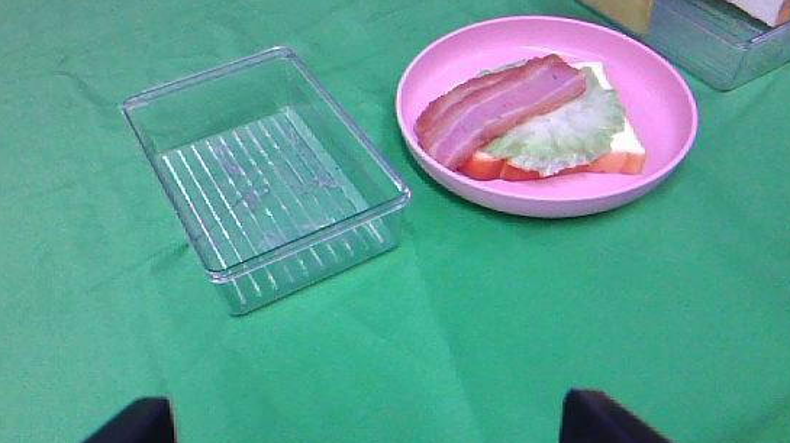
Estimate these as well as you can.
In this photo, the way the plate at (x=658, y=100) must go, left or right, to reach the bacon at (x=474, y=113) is left.
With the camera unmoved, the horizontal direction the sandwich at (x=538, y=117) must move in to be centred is left.
